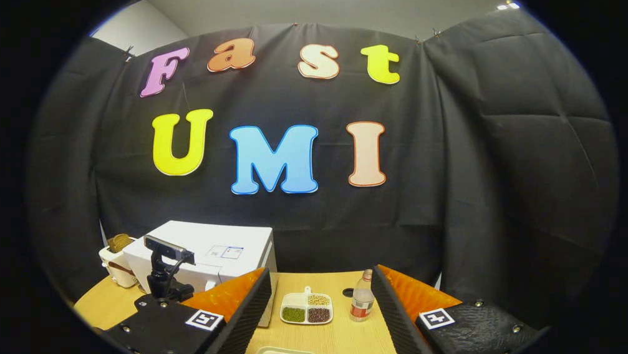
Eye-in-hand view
The z-distance from the camera to the white container at pixel x=296, y=314 is 17 inches.
Between the point at x=388, y=151 and the microwave at pixel x=214, y=248, the one that lies farther from the camera is the point at x=388, y=151.
The plastic bottle at pixel x=362, y=298 and the white container at pixel x=296, y=314 are 8 inches apart.
Between the point at x=251, y=170 and the microwave at pixel x=214, y=248, the distance is 15 inches.
The range from the camera to the plastic bottle at pixel x=362, y=298 is 15 inches.
